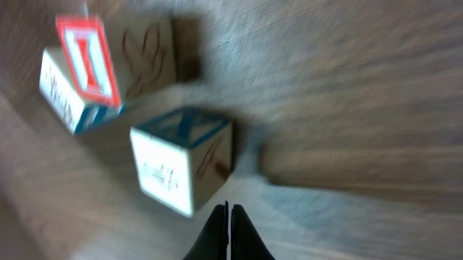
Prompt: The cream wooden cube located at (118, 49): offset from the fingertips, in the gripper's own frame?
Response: left: 3.7 centimetres, up: 6.3 centimetres, forward: 1.0 centimetres

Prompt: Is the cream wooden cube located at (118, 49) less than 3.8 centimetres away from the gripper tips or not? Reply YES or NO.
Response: NO

